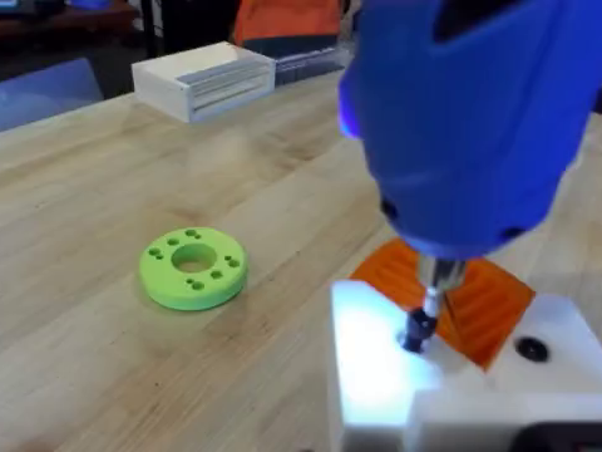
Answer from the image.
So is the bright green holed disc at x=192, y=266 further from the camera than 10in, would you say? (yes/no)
yes

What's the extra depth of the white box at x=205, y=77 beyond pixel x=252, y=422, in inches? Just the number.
13.7

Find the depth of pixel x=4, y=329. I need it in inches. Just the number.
13.4

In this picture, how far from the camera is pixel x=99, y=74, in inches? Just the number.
70.3

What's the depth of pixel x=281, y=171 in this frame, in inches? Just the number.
21.8

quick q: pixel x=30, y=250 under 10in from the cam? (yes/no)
no

